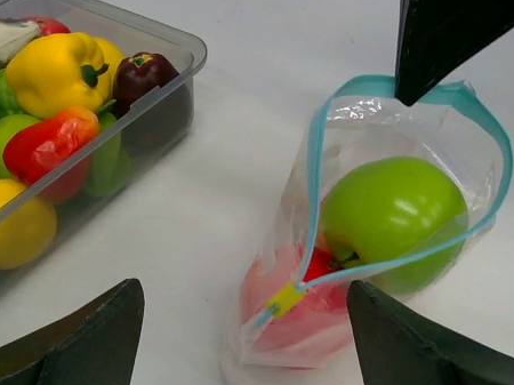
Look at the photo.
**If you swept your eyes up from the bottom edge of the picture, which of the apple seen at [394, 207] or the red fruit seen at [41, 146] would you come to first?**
the apple

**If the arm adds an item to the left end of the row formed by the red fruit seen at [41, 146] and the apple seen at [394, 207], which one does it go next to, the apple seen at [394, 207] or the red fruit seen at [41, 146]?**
the red fruit

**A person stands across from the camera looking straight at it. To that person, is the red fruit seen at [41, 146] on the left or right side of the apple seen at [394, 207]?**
right

